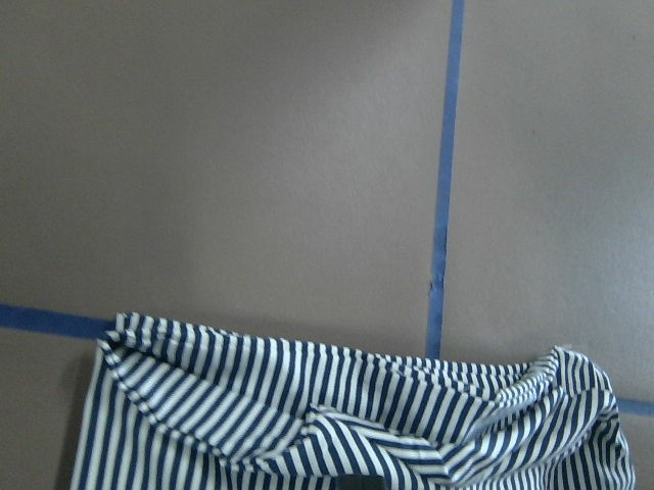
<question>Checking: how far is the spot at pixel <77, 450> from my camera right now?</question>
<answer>20.0 centimetres</answer>
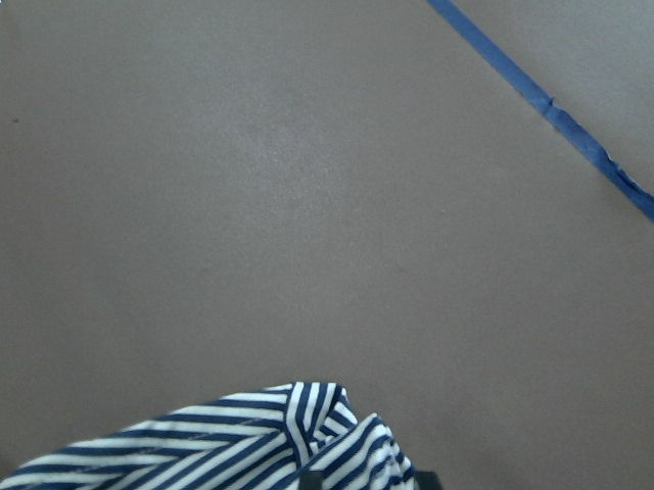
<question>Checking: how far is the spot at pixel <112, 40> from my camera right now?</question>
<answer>25.2 centimetres</answer>
